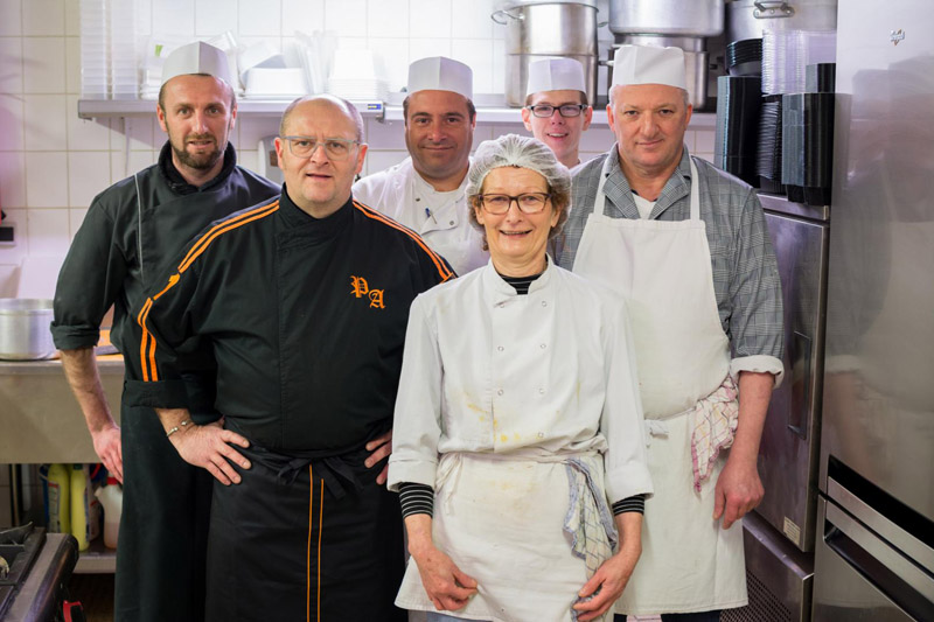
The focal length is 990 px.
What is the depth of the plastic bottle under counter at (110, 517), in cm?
329.9
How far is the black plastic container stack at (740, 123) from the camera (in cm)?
232.6
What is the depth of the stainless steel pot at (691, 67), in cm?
347.7
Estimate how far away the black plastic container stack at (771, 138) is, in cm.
224.8
